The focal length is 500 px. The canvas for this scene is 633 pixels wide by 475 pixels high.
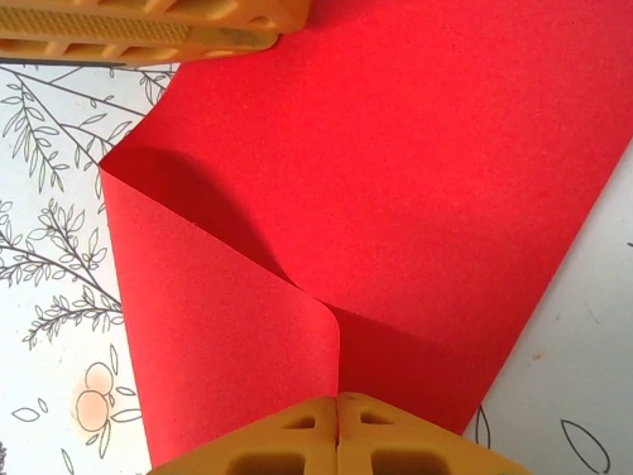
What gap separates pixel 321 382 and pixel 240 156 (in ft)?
0.171

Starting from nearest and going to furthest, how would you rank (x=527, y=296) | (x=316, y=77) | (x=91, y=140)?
(x=527, y=296), (x=316, y=77), (x=91, y=140)

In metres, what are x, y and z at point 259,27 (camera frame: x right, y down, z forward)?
(-0.011, -0.040, 0.096)

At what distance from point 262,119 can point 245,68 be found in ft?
0.045

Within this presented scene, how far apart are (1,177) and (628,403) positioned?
162mm

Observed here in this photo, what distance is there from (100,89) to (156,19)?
0.057m

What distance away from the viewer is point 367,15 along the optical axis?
104 mm

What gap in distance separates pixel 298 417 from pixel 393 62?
7.0cm

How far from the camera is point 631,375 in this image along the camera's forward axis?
0.079m

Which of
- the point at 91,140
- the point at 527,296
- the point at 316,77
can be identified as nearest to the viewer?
the point at 527,296

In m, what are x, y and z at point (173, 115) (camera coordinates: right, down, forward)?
(-0.034, -0.029, 0.121)

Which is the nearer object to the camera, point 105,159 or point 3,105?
point 105,159

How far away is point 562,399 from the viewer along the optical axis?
8.3 centimetres

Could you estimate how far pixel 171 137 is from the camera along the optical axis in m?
0.121

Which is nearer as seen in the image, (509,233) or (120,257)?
(509,233)

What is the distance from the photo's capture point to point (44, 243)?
13.5 cm

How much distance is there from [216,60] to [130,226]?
4.5cm

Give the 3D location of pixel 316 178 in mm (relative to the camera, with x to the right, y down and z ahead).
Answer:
(0, -12, 104)

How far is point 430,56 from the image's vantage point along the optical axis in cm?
9.7

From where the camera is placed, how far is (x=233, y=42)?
10.7 centimetres

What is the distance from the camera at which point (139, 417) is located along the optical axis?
116 mm

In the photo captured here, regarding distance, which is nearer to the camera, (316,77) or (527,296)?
(527,296)

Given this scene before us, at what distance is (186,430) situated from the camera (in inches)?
4.24
